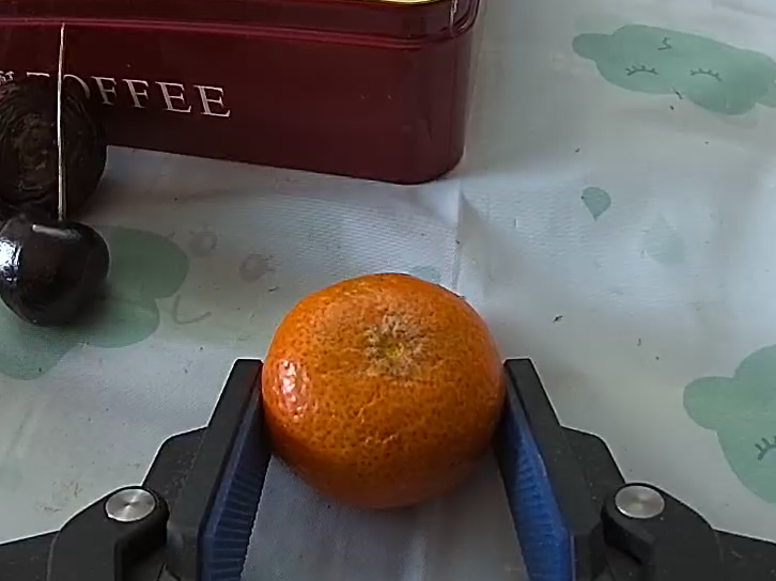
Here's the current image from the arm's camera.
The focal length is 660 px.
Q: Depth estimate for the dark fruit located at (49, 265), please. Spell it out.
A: five inches
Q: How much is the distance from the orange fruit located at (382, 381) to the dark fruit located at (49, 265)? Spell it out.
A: three inches
